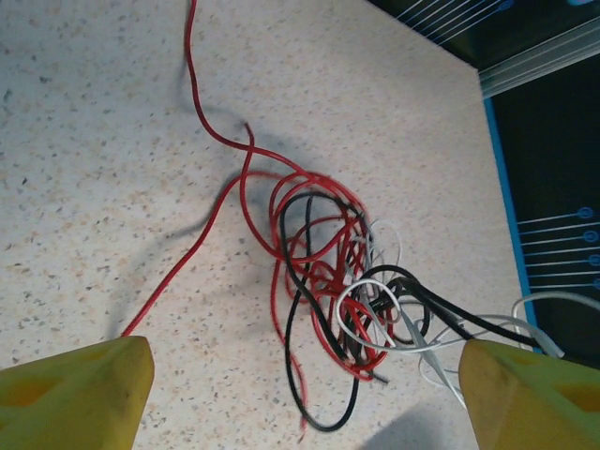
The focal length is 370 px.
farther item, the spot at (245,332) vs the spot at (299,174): The spot at (299,174).
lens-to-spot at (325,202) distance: 30 cm.
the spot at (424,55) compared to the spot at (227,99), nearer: The spot at (227,99).
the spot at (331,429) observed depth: 25 cm.
